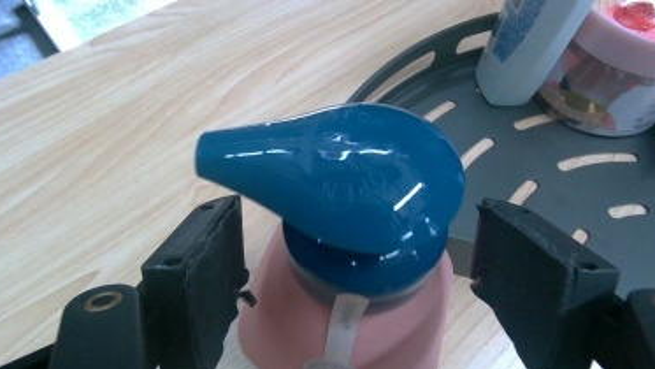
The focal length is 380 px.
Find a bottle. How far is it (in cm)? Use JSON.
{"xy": [538, 23], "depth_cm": 21.4}
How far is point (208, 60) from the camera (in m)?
0.301
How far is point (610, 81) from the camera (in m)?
0.226
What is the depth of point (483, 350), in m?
0.190
